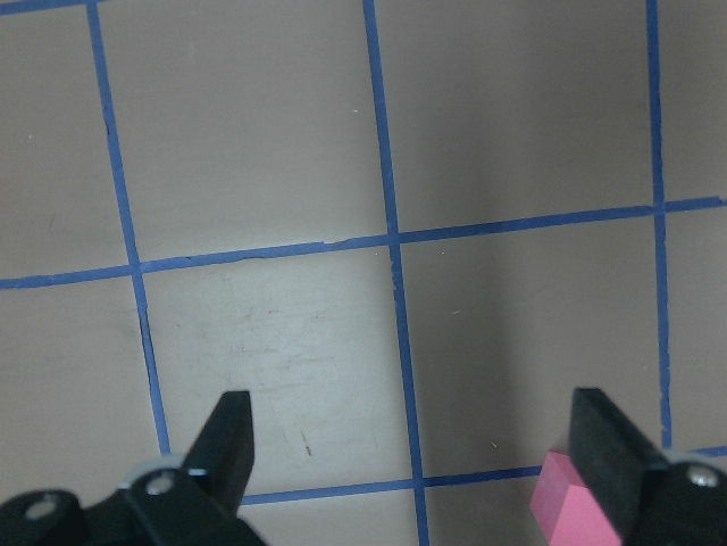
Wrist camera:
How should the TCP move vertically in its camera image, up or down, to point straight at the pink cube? down
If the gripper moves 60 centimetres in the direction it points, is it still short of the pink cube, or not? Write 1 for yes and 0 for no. 0
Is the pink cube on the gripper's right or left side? right
